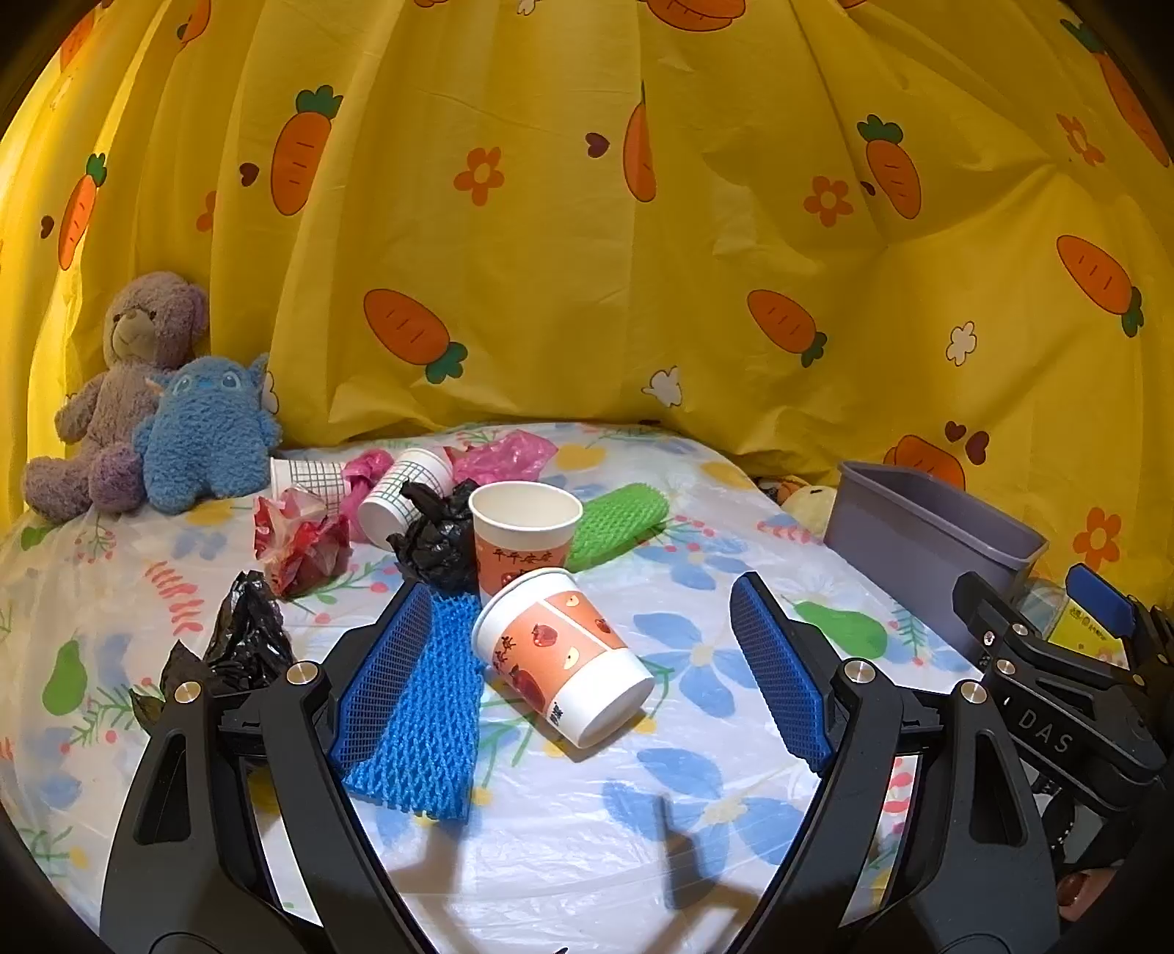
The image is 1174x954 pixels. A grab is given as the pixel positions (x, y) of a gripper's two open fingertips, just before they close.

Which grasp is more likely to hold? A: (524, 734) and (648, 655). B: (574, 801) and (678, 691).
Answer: A

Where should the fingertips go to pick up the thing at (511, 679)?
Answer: [[484, 670], [613, 624]]

